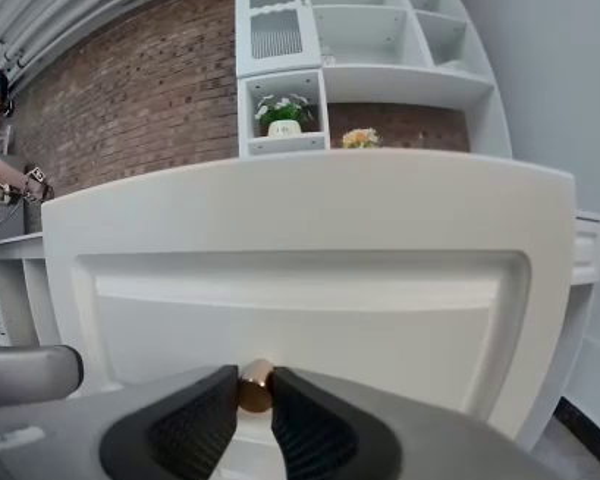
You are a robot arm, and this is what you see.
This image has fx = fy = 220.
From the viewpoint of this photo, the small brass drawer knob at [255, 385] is 3.6in away.
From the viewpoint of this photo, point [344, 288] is 4.3in away.
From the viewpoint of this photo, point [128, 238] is 4.0in away.
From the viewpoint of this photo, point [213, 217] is 4.0in away.
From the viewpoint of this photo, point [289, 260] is 4.2in away.
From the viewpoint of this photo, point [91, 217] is 3.9in away.
